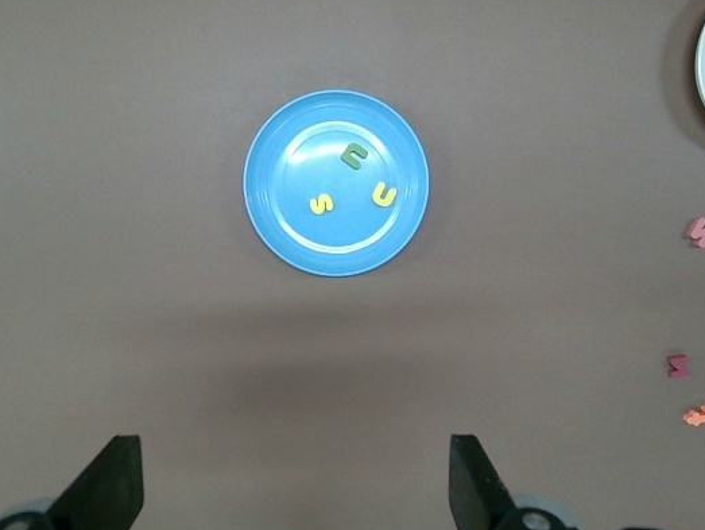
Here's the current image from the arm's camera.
Does the blue plate near <336, 182> lie beyond 30 centimeters of the camera? True or false?
Answer: True
From the camera's point of view, which is nearer: the spot at pixel <277, 363> or the spot at pixel <499, 492>?
Answer: spot at pixel <499, 492>
Camera-to-spot at pixel <223, 170> range, in cm?
Answer: 56.8
Please compute the straight-line distance between the blue plate near <336, 182> and the spot at pixel <223, 170>. Use cm.
Answer: 12.6
Which one's nearer, the spot at pixel <88, 491> or the spot at pixel <247, 250>?
Answer: spot at pixel <88, 491>
Estimate how far the spot at pixel <475, 430> lies from the spot at pixel <250, 223> in the physical scene. Use cm.
Answer: 35.8
i need the depth for the spot at pixel <250, 223>
Use cm.
Answer: 57.8
